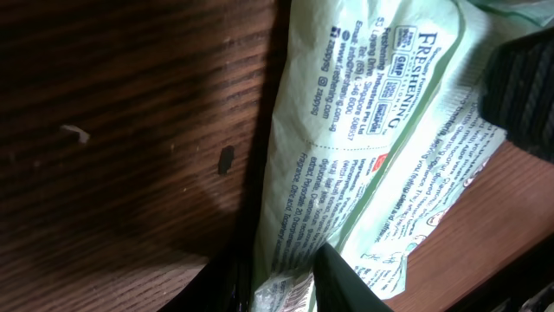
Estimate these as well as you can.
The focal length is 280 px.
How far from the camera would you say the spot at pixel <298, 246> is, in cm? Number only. 8
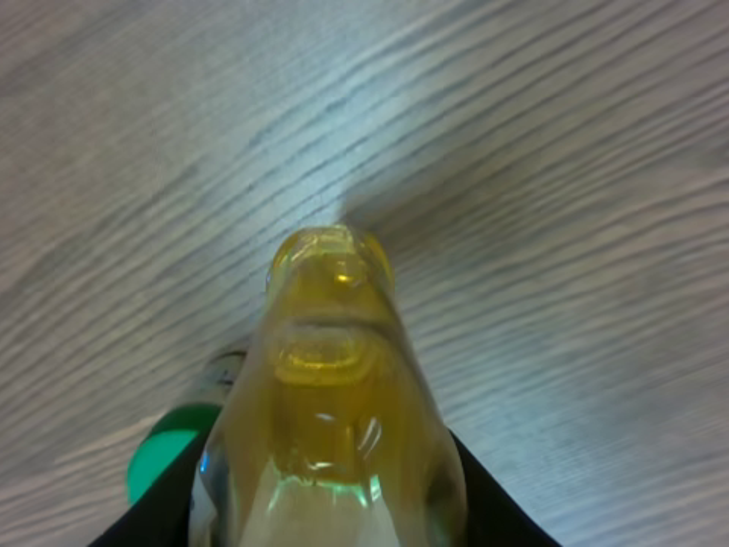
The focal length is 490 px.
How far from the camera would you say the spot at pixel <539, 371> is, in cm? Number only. 28
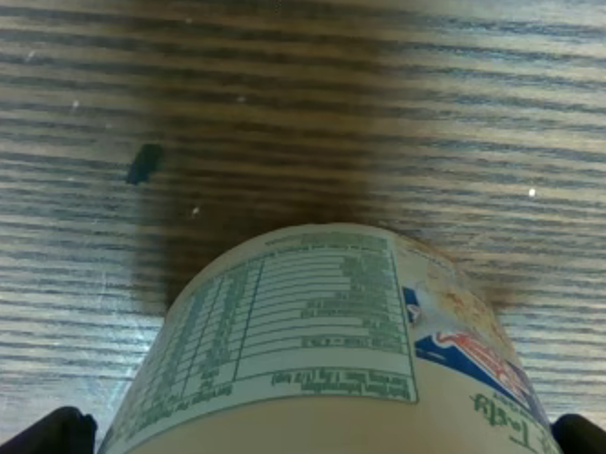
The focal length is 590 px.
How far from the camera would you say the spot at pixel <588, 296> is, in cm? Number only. 11
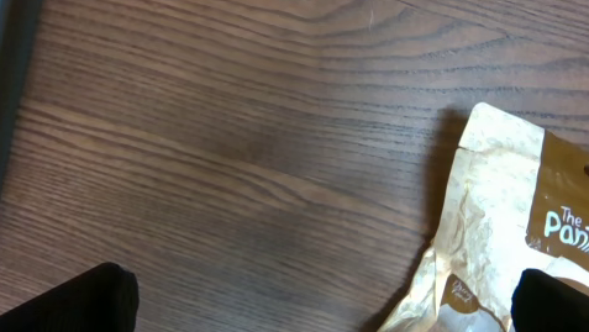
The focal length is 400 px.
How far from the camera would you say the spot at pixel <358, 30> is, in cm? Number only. 25
